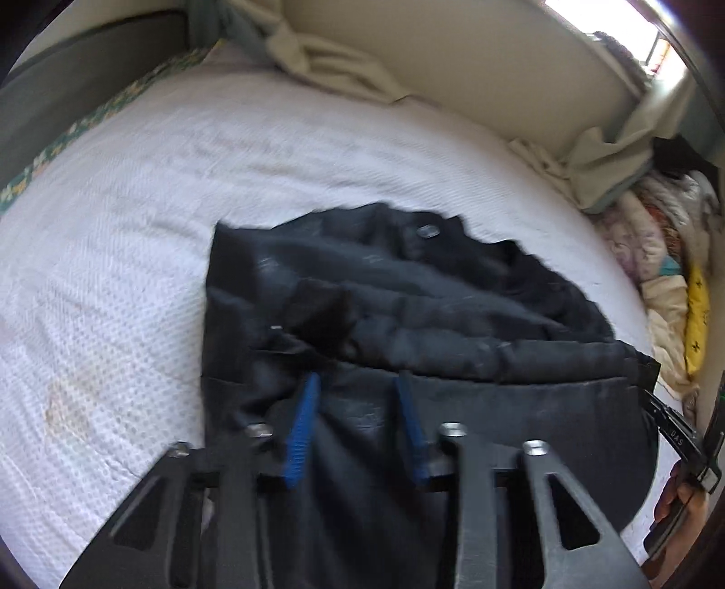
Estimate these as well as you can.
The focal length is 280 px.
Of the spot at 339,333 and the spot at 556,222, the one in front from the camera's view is the spot at 339,333.
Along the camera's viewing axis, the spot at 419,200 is 326 mm out.
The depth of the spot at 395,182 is 331 mm.
